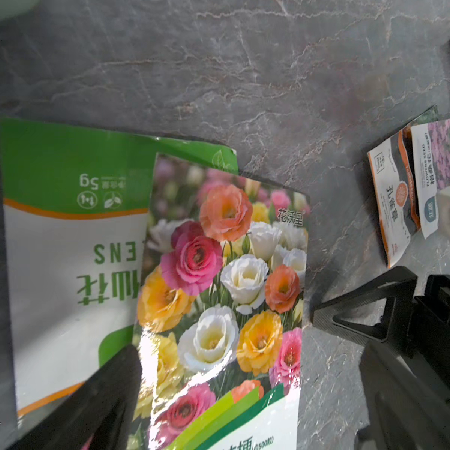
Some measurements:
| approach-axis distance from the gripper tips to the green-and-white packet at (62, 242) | 1.2 in |
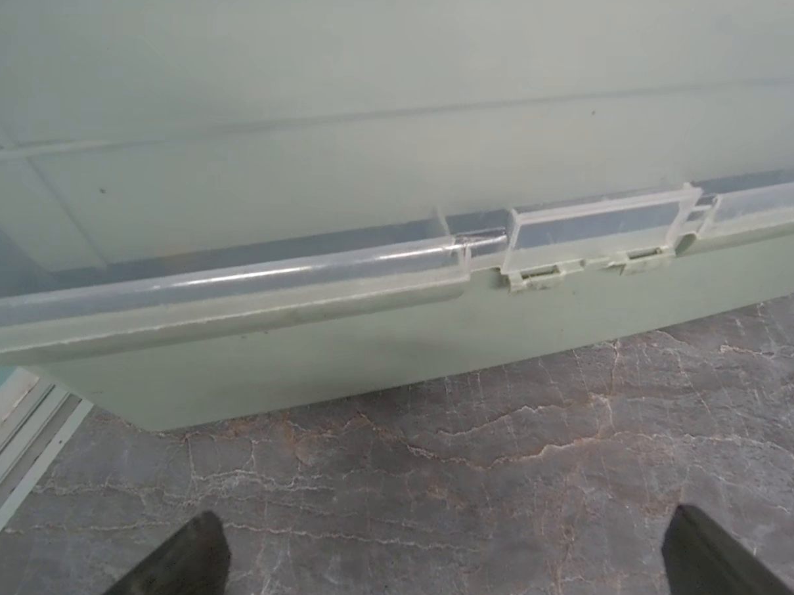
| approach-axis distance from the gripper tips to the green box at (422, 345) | 4.1 in |
